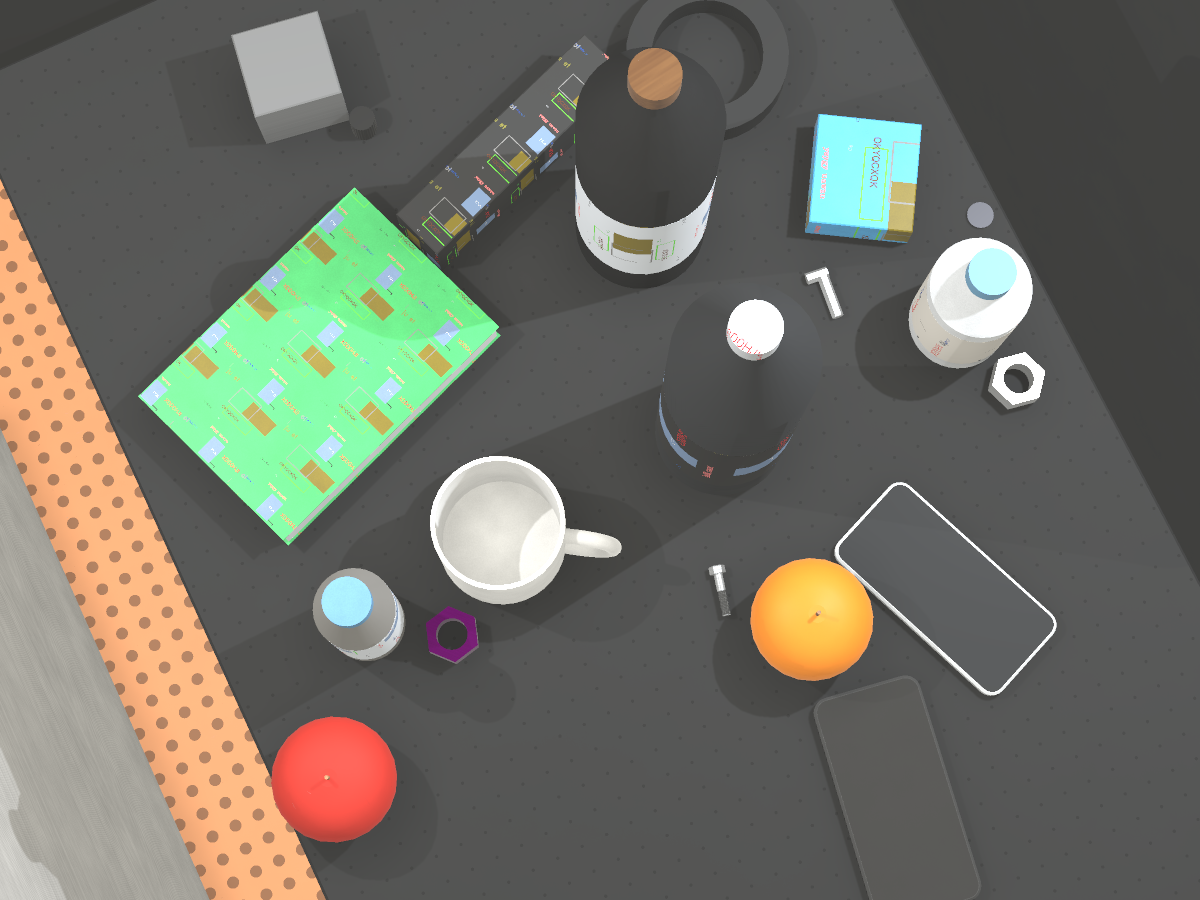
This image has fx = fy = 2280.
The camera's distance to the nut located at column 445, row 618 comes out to one hundred forty-nine centimetres.
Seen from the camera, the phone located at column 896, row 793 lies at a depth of one hundred forty-eight centimetres.
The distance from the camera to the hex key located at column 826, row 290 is one hundred fifty-four centimetres.
